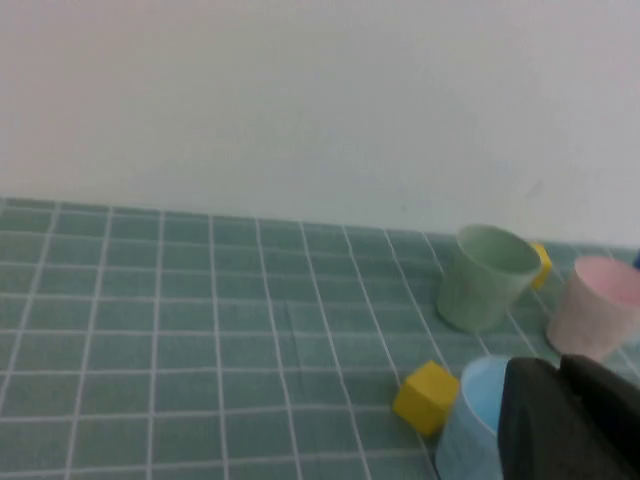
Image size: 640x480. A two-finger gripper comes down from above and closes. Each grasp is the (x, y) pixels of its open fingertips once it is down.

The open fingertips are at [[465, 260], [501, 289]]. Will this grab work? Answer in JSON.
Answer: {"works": false, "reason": "too_narrow"}

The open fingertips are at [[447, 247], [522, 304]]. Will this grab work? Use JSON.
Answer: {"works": true}

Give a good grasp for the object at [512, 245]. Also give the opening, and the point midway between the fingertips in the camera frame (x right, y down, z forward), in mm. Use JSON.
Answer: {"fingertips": [[444, 251], [536, 291]], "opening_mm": 90, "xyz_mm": [155, 22, 567]}

